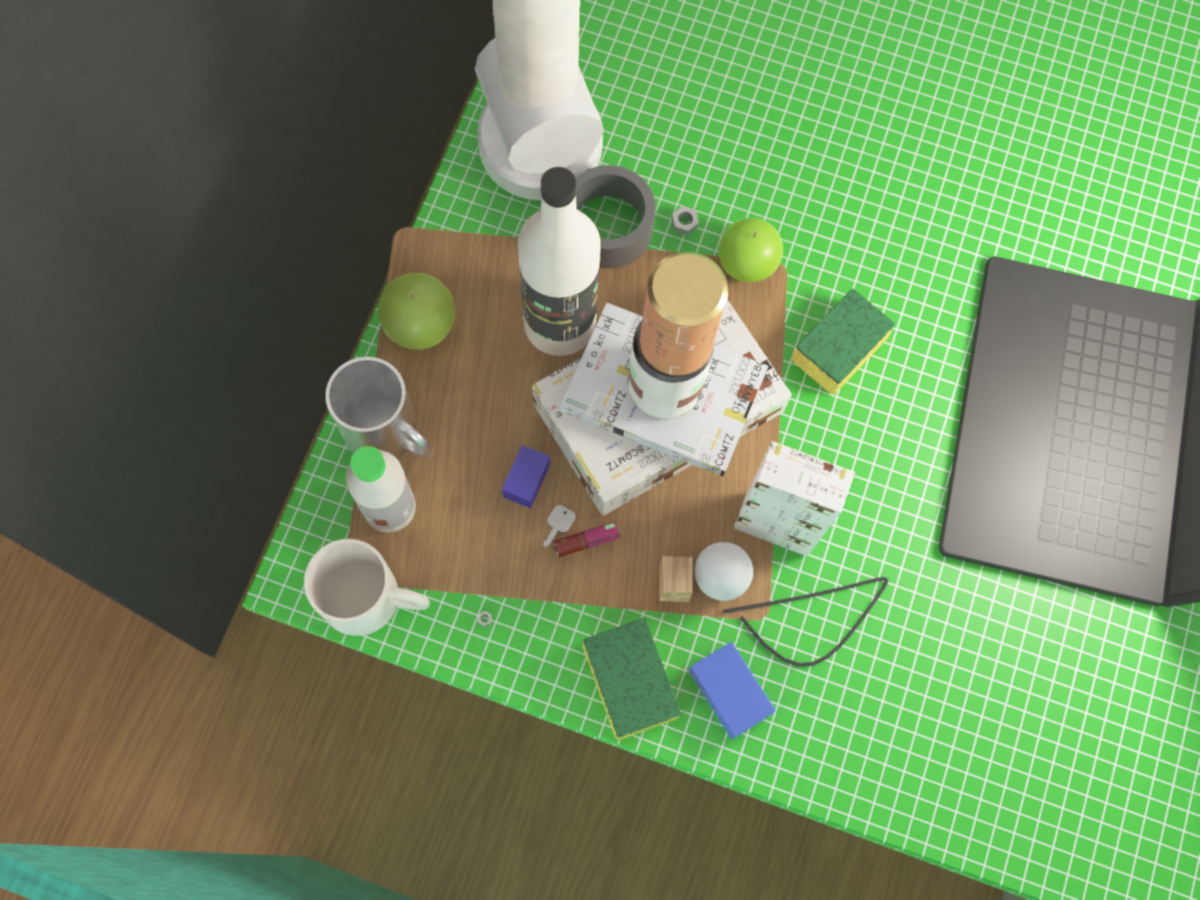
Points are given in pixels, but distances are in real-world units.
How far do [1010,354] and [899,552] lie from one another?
24.6cm

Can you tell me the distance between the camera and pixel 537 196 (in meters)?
1.44

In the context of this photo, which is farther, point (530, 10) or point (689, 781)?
point (689, 781)

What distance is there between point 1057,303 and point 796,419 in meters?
0.31

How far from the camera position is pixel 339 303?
2199 mm

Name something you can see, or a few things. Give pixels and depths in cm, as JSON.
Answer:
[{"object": "laptop", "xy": [1080, 436], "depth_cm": 137.0}, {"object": "key", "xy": [559, 522], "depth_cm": 133.9}]

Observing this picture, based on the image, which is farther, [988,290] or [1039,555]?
[988,290]

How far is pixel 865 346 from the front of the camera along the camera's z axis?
1.37 metres

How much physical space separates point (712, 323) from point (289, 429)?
1.23 metres

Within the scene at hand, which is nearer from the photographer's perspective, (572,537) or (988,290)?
(572,537)

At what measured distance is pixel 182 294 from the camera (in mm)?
1598

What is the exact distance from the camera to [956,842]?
1259 mm

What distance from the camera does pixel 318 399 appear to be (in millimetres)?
2268

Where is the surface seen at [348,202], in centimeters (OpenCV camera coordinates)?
(-39.0, -38.4, 207.0)

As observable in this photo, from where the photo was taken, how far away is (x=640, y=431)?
4.252ft

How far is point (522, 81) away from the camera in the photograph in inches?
50.53

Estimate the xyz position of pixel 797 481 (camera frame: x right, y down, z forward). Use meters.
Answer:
(0.175, 0.028, 1.181)

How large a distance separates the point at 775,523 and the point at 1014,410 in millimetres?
301
